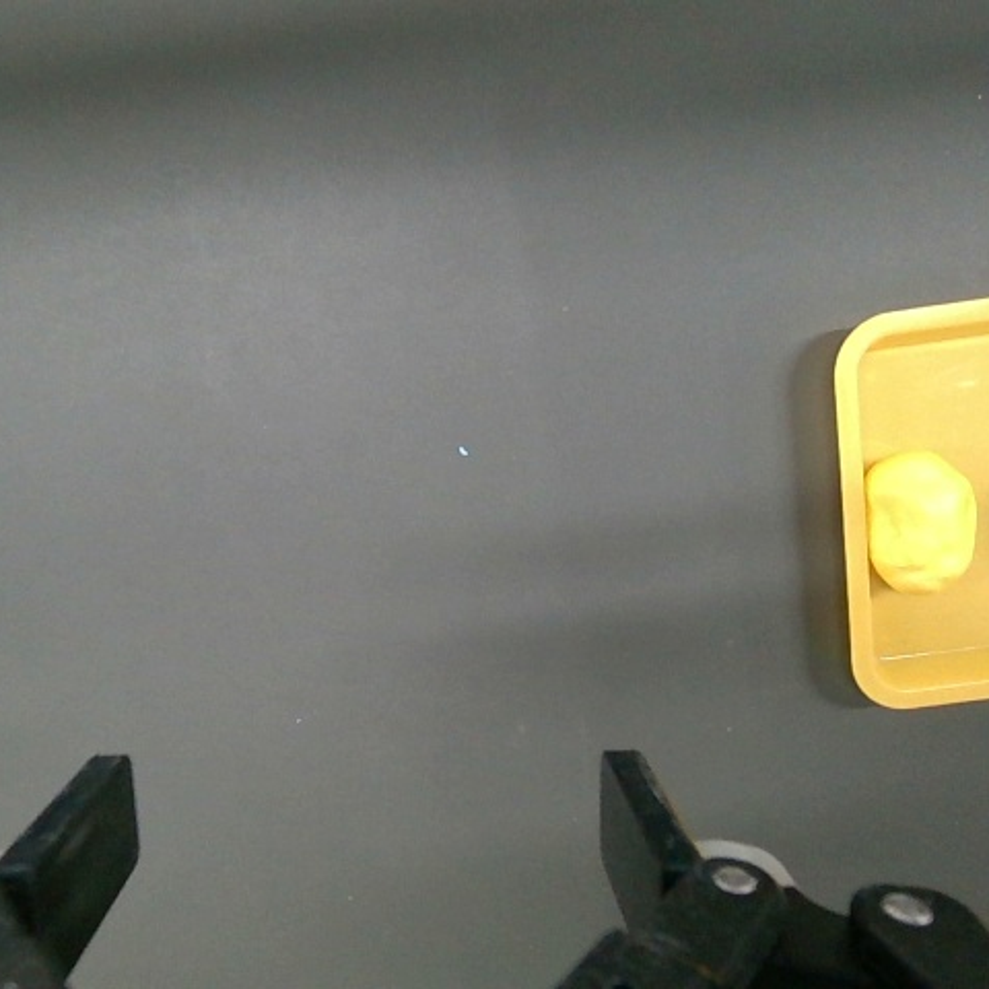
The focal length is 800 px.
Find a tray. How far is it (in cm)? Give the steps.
Location: (965, 382)
Edge pixels: (952, 303), (972, 698)
Size in pixels = sqrt((972 - 952)**2 + (698 - 303)**2) = 396 px
True size ~ 26.0 cm
Depth = focal length * true size / size in pixels = 800 * 26.0 / 396 = 52.5 cm
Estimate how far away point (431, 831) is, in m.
0.579
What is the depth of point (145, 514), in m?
0.550
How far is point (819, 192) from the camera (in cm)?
51.1
